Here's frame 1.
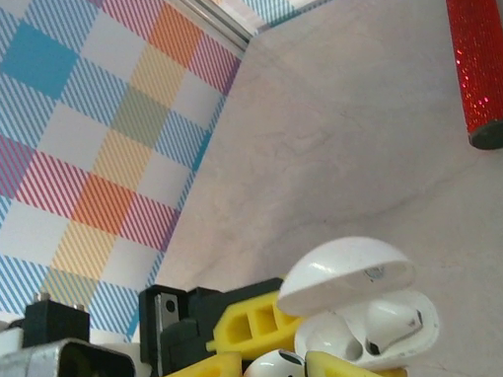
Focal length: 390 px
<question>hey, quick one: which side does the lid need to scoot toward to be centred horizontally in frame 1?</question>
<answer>left</answer>
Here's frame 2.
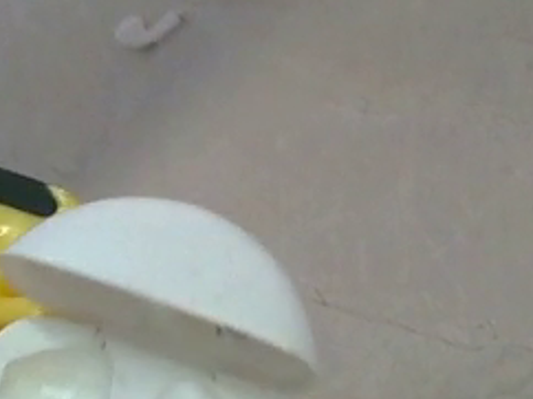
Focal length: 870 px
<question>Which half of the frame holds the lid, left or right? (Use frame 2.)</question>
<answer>left</answer>
